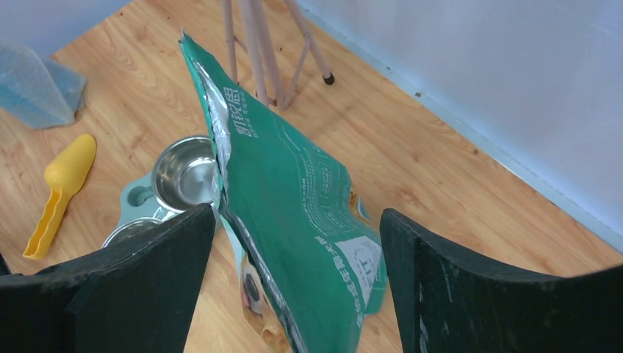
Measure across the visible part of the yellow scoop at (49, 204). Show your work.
Real size ≈ 22.5 cm
Edge pixels: (24, 256), (85, 134)
Size in the image = √((85 − 24)² + (256 − 134)²) = 136 px
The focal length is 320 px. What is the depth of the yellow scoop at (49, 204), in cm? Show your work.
Depth = focal length × real size ÷ size in the image = 320 × 22.5 ÷ 136 = 52.9 cm
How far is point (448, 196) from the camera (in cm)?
51.0
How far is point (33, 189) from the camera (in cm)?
56.7
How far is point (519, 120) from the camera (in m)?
0.472
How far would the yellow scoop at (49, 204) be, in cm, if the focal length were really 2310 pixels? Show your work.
Depth = focal length × real size ÷ size in the image = 2310 × 22.5 ÷ 136 = 382.2 cm
